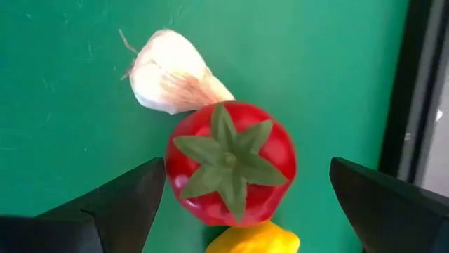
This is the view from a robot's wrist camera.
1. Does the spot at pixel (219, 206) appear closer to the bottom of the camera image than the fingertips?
Yes.
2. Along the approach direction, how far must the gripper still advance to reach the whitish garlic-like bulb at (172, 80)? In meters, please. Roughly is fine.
About 0.02 m.
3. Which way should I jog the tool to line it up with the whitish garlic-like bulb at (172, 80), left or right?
Left, that's it.
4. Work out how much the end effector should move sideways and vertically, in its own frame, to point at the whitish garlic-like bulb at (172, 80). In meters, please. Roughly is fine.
Move 0.04 m to the left and 0.04 m up.
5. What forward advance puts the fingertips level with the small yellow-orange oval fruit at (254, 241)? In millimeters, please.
About 7 mm along the axis.
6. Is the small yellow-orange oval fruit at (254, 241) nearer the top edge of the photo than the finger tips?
No.
